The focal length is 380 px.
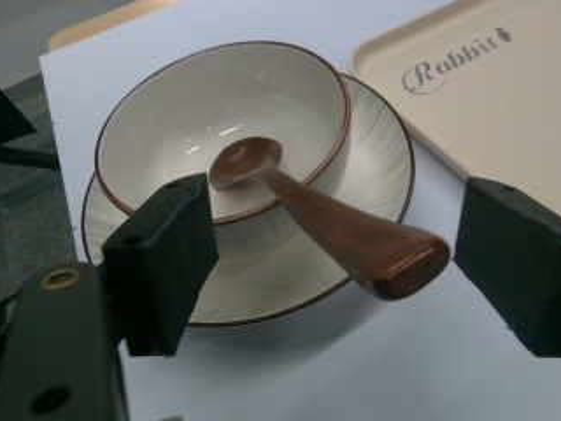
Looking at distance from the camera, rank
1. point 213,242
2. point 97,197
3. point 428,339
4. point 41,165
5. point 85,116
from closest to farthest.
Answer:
point 213,242 → point 428,339 → point 97,197 → point 85,116 → point 41,165

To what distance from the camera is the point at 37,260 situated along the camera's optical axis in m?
1.100

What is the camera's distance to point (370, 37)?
284 mm

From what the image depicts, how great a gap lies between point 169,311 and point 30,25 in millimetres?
1805

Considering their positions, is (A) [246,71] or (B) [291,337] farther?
(A) [246,71]

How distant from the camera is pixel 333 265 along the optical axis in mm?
184

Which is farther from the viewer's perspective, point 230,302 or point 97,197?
point 97,197

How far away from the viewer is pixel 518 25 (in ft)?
0.915

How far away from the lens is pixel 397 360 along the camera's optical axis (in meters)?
0.164

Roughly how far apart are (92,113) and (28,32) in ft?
5.002

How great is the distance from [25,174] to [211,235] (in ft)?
4.848

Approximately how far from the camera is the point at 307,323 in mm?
182

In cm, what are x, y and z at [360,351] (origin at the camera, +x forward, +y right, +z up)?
(17.0, 3.6, -6.4)

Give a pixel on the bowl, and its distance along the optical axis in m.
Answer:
[223, 123], 0.218 m

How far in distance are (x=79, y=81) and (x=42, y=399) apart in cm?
36.4

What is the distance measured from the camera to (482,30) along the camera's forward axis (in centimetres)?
28.3

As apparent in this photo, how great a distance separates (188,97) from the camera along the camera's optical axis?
0.209 meters

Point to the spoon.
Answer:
(325, 218)

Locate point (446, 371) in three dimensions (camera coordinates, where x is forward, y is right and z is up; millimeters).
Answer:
(157, 71, -69)
